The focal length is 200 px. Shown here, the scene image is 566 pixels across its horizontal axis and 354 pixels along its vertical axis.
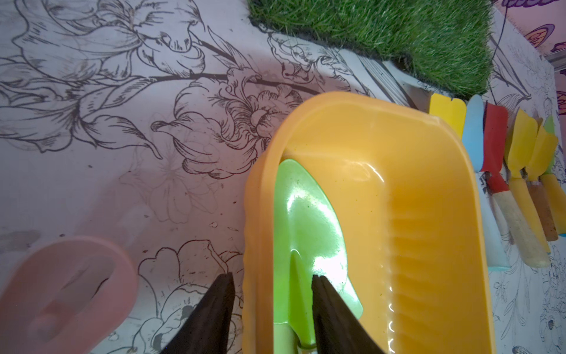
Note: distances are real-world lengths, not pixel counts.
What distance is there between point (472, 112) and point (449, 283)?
0.703 ft

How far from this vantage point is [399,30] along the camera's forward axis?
0.597ft

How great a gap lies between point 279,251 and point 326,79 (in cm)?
14.0

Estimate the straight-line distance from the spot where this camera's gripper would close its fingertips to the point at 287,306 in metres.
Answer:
0.037

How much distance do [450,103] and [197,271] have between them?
283 millimetres

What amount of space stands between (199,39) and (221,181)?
0.295ft

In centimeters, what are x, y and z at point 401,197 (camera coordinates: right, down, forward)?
(10.6, 1.9, 16.6)

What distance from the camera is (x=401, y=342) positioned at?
0.161 meters

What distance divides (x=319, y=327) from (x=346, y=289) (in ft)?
0.198

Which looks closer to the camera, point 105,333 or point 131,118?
point 105,333

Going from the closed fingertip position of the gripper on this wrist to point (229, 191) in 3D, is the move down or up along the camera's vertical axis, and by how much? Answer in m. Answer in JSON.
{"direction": "up", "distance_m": 0.040}

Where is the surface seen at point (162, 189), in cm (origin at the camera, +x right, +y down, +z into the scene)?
(-6.6, 0.9, 11.7)

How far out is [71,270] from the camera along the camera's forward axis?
0.247ft

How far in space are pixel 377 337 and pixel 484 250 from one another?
0.102 meters

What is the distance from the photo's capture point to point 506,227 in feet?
0.963

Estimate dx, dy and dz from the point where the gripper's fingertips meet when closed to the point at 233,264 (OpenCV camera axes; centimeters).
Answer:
(-2.7, 0.5, 3.4)

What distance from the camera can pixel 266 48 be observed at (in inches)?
6.03

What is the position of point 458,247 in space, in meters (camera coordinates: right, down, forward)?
(0.124, 0.047, 0.134)

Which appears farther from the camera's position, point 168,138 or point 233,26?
point 233,26

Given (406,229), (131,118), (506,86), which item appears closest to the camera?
(131,118)

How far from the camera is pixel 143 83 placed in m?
0.118

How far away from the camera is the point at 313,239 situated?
0.400ft

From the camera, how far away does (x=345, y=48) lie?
18.5 centimetres

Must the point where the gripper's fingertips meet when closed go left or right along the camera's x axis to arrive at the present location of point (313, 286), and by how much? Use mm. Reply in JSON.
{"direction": "right", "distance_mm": 18}

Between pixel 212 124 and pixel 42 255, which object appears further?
pixel 212 124

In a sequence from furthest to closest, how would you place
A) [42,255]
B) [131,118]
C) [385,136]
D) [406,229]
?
[406,229] → [385,136] → [131,118] → [42,255]

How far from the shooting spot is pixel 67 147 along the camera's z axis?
0.333ft
